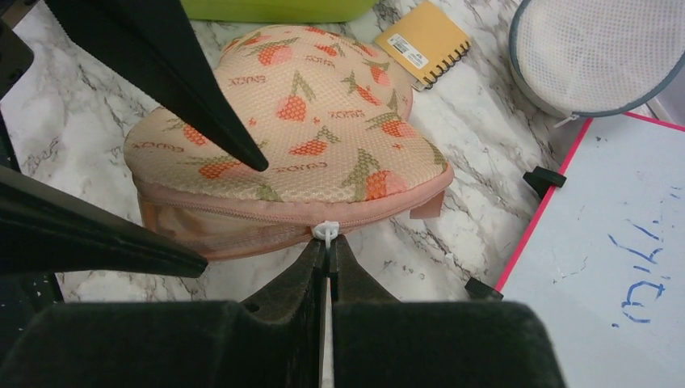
Along the viewing direction, how far away is the surface at (552, 357) (metres)? Tell me briefly.
Answer: About 0.03 m.
If I'm looking through this camera, how far away is the surface at (476, 212) (metres)? Tell me briefly.
Answer: Somewhere near 0.37 m.
Using depth, how far is the surface at (640, 229) from the surface at (64, 326) (metres)? Tell me briefly.
Answer: roughly 0.41 m
Please compute the straight-line distance between the surface at (483, 120) and the surface at (363, 189). (Unit: metres) Answer in a sentence.
Answer: That's roughly 0.32 m.
What is the depth value of the surface at (640, 229) (metres)? Tell me briefly.
Answer: About 0.32 m.
which one closer to camera, the surface at (483, 120) or the surface at (337, 254)? Answer in a sentence.
Answer: The nearer one is the surface at (337, 254).
Depth estimate for the surface at (363, 189), please. (Unit: metres) Tell me briefly.
Answer: Roughly 0.14 m.
Are the camera and the surface at (64, 326) separated by more than 0.019 m?
Answer: yes
